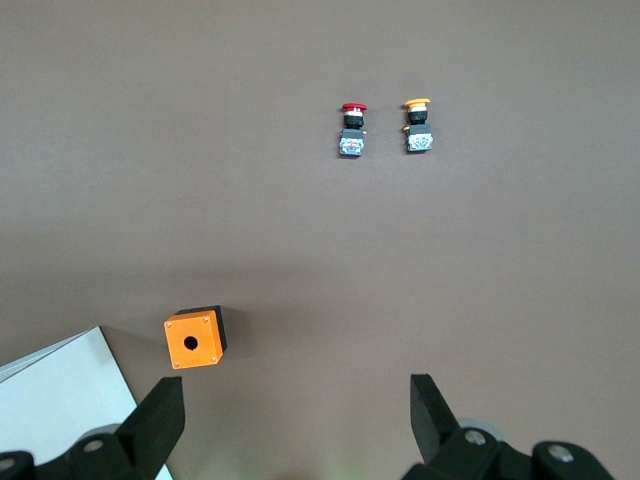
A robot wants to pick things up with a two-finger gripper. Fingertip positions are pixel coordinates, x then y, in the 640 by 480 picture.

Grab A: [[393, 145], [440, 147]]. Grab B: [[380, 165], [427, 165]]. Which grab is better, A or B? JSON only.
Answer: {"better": "A", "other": "misses"}

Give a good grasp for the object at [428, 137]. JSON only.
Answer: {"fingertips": [[399, 128], [432, 126]]}

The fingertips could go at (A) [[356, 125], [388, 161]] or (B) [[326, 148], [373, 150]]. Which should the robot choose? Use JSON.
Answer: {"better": "B", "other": "blocked"}

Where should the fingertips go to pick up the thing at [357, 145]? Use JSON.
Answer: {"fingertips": [[333, 142], [368, 144]]}

